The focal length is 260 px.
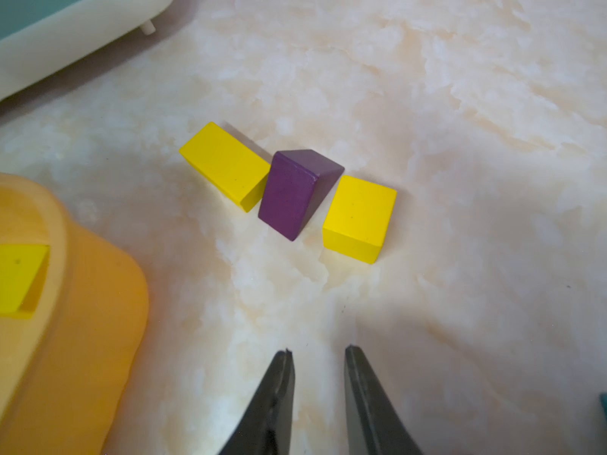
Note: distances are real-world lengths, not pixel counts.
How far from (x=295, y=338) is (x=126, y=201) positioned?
141 millimetres

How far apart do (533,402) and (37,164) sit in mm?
334

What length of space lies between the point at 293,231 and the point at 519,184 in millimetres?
140

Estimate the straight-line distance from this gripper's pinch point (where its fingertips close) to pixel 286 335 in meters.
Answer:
0.040

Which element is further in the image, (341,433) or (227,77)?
(227,77)

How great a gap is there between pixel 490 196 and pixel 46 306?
0.677ft

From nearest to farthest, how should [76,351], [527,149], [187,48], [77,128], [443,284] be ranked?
[76,351], [443,284], [527,149], [77,128], [187,48]

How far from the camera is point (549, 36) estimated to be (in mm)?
187

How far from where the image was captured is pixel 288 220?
0.483ft

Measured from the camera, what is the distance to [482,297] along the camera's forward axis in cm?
12.8

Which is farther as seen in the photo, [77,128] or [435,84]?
[77,128]

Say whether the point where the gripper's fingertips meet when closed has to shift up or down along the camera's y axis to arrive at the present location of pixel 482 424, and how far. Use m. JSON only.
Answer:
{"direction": "down", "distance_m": 0.033}

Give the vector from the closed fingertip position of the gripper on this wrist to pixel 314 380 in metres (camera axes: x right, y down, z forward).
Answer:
(-0.001, 0.021, 0.028)

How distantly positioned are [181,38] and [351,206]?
236 millimetres

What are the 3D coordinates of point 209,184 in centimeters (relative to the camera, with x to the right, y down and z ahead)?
(-6.3, -2.7, 17.4)

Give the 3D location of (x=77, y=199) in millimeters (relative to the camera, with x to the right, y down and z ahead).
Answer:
(-154, -18, 183)

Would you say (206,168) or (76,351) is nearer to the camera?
(76,351)

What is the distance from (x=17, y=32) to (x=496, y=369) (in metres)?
0.366

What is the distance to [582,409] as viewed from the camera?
4.21 inches

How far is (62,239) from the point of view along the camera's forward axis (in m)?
0.093

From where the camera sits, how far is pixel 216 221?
16.3cm

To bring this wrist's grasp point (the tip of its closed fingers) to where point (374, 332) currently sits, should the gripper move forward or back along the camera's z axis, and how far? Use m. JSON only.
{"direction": "forward", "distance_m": 0.032}

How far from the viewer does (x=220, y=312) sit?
0.468 feet

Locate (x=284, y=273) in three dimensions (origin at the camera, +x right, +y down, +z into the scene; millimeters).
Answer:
(-10, 24, 146)

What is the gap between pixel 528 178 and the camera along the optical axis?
5.82 inches

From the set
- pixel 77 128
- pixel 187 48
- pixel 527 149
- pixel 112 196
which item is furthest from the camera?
pixel 187 48

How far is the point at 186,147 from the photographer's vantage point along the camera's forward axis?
0.555 feet
